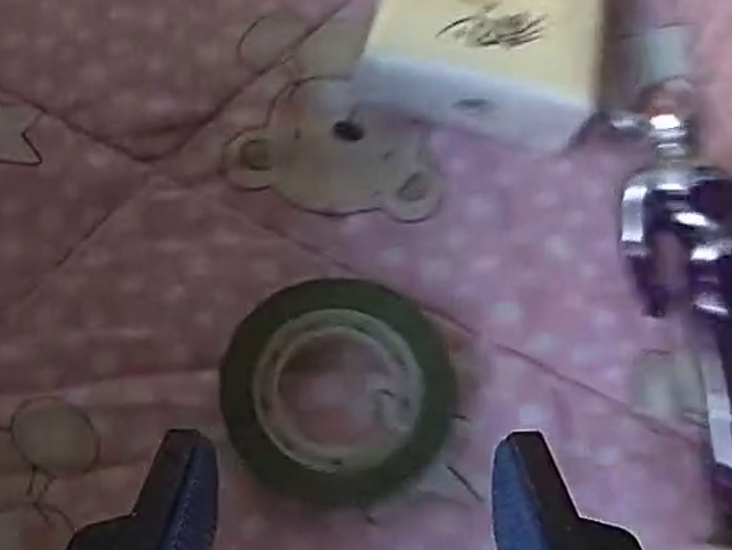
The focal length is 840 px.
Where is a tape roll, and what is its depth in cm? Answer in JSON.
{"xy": [407, 388], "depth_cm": 17.8}
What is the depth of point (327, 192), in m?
0.20
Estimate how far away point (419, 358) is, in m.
0.18
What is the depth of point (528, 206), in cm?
19.7
